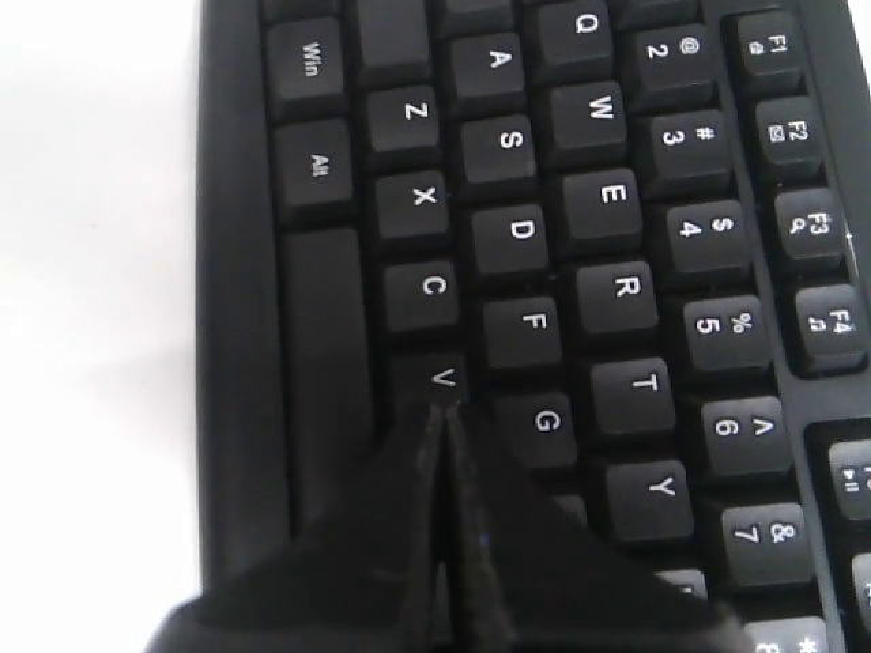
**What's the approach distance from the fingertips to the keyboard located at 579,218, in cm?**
3.0 cm

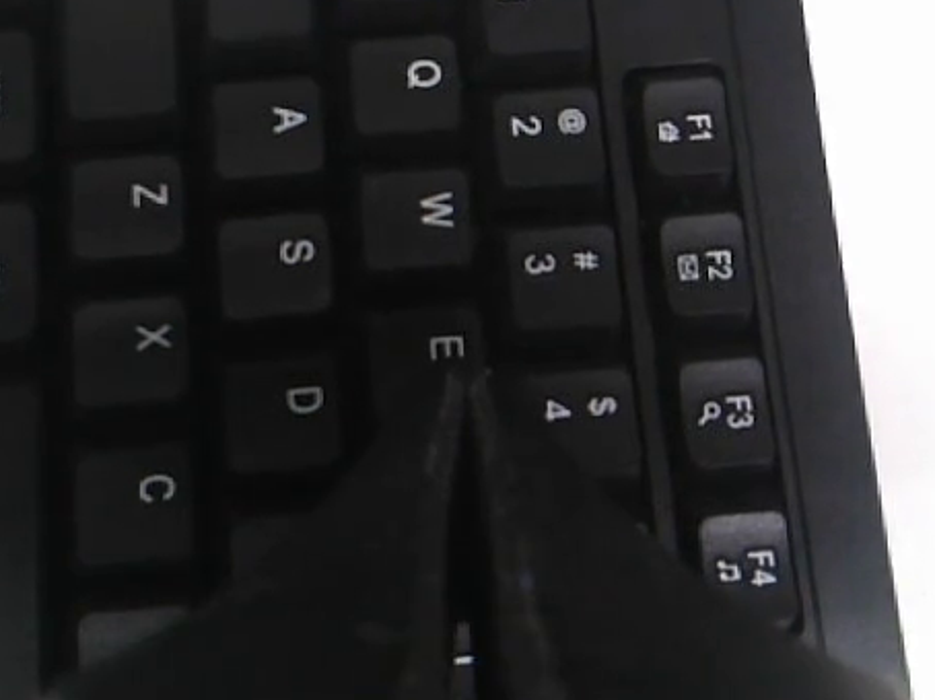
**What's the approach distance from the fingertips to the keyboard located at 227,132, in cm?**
3.2 cm

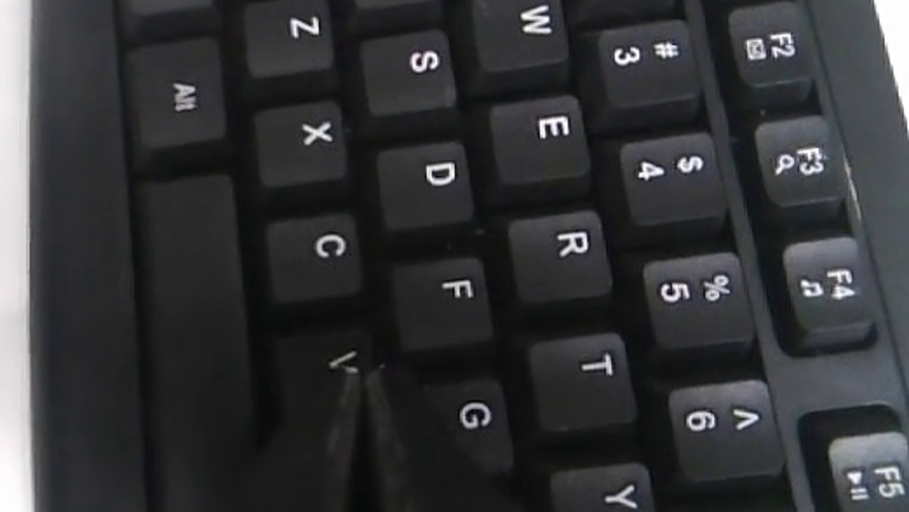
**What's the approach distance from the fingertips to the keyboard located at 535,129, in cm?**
3.4 cm

